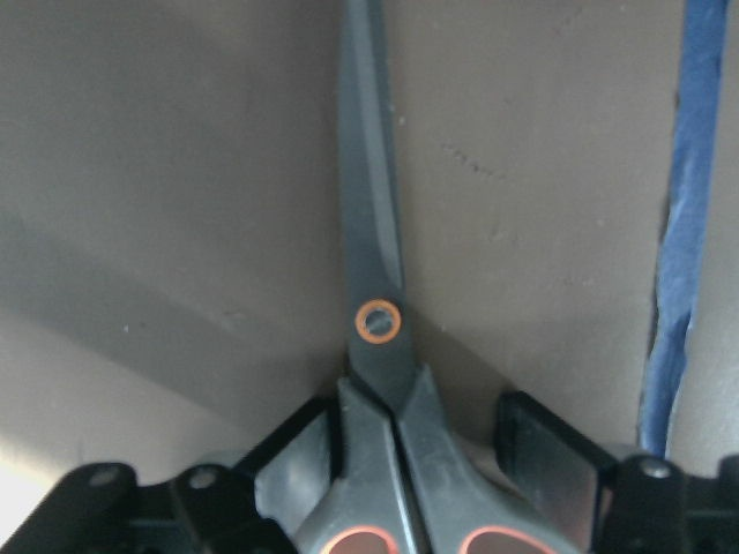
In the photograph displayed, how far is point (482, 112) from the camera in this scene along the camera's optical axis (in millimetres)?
123

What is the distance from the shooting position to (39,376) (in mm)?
134

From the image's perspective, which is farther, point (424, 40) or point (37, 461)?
point (37, 461)

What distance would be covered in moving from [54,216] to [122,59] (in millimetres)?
39

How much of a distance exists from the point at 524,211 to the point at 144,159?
8.9cm

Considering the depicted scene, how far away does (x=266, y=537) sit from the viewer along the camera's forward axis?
0.080 metres

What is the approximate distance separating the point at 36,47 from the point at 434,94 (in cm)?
8.7

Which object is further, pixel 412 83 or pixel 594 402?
pixel 594 402

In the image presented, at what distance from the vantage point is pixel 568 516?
0.345 ft

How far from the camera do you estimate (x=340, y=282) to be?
13.1 centimetres

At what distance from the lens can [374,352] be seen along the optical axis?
0.131 m

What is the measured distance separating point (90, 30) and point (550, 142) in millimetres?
104

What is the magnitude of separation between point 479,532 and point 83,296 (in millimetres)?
110

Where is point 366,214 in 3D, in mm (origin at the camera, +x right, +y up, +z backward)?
(-3, 14, -125)

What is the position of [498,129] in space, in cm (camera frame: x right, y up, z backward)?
(2.7, 3.3, -12.4)

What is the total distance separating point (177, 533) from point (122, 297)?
0.064 m

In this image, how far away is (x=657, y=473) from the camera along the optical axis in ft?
0.303

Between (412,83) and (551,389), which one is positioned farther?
(551,389)

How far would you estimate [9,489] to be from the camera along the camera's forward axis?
0.463ft

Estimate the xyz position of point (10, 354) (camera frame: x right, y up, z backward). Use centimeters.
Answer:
(-9.0, -2.0, -13.2)

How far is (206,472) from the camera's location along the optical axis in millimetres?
96
